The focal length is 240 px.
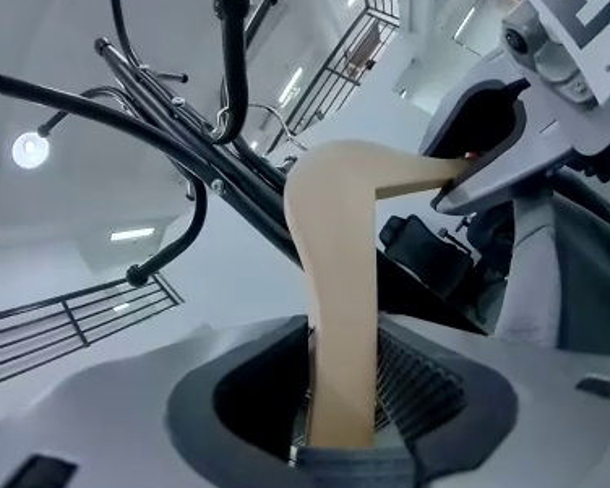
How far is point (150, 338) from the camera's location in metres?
3.06

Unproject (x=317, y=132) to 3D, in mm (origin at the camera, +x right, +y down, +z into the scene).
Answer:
(126, -1348, 2739)

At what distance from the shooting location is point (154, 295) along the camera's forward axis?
3.60 m

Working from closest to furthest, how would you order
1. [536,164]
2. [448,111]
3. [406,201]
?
1. [536,164]
2. [448,111]
3. [406,201]

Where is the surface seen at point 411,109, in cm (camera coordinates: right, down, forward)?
(120.9, -153.4, 234.8)

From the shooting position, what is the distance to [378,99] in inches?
98.72

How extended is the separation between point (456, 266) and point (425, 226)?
489 mm

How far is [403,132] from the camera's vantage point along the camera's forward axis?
2371 millimetres

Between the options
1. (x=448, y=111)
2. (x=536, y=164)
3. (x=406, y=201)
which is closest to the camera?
(x=536, y=164)

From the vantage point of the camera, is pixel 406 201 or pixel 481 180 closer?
pixel 481 180

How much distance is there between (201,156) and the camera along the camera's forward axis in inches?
6.96

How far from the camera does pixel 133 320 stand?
3166mm

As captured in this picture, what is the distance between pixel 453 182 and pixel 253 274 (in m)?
3.03

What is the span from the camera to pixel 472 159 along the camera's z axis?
15.2 centimetres

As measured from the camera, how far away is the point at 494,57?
10.1 centimetres

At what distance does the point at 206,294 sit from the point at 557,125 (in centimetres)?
366.0

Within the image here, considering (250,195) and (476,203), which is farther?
(250,195)

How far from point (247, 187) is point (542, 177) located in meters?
0.19

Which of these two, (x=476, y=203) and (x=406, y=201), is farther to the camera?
(x=406, y=201)

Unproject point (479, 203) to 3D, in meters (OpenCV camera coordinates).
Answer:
(0.108, -0.022, 0.128)

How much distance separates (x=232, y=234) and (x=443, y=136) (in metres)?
3.20

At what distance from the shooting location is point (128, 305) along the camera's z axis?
329.3 cm

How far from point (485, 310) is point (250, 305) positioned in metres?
2.56
